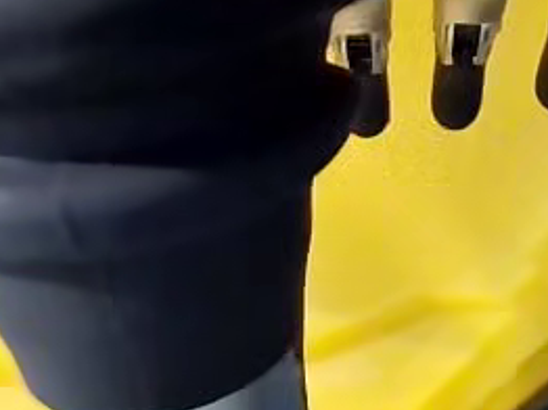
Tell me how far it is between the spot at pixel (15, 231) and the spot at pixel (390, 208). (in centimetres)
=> Looks like 15.7 cm.
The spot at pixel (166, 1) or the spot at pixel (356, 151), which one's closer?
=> The spot at pixel (166, 1) is nearer.
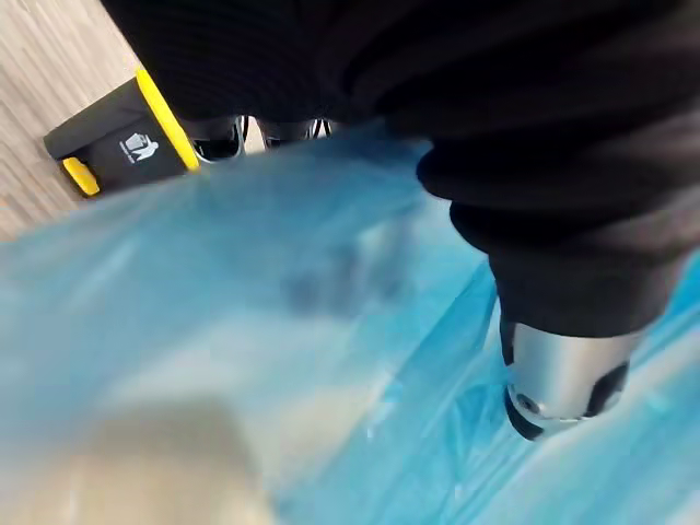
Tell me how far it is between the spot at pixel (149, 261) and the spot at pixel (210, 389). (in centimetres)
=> Looks like 8.4 cm.
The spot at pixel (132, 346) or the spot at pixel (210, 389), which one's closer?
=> The spot at pixel (132, 346) is nearer.
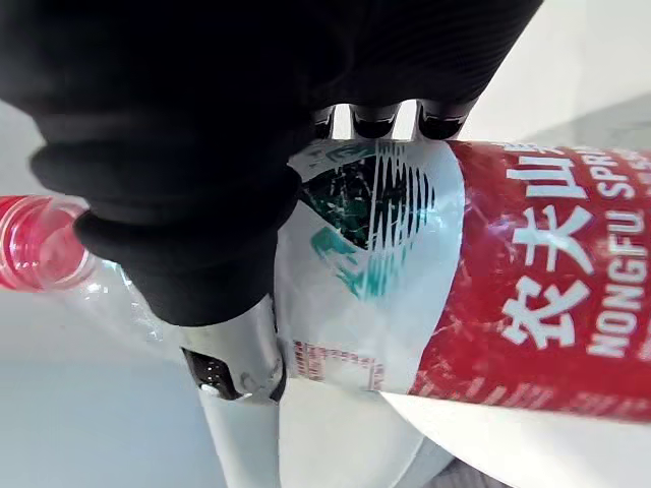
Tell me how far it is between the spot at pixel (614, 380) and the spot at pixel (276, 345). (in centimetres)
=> Looks like 9.0 cm.
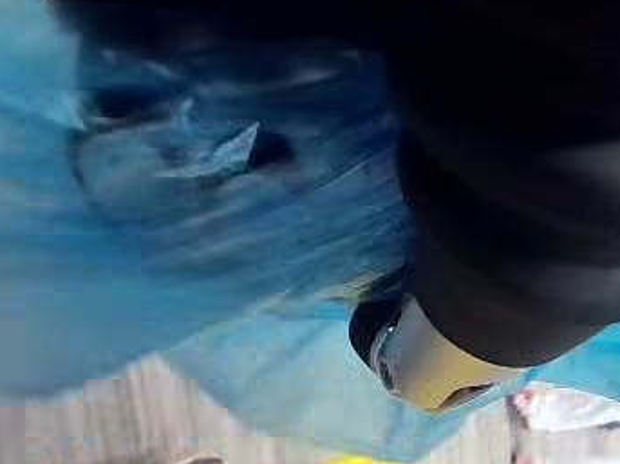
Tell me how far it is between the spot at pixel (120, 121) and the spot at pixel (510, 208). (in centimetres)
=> Looks like 11.9 cm.
